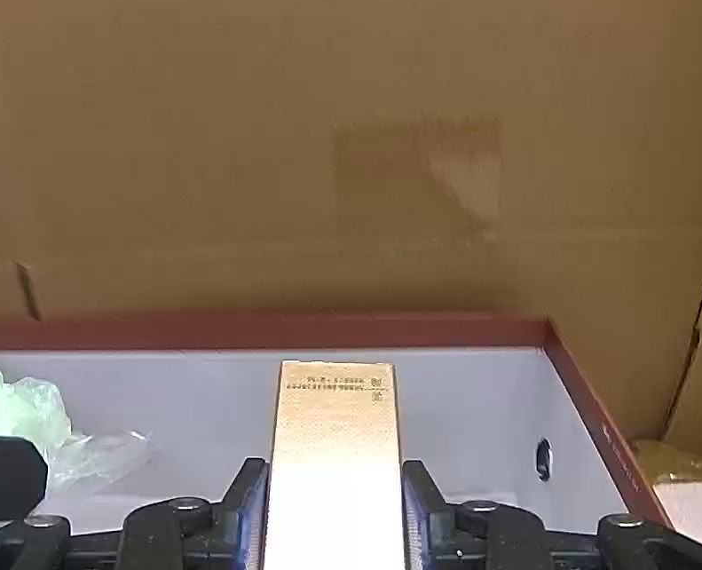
Q: Where in the image can you see the long gold carton?
A: [335, 503]
Q: Estimate the camera's range to point [223, 329].
A: 0.378 m.
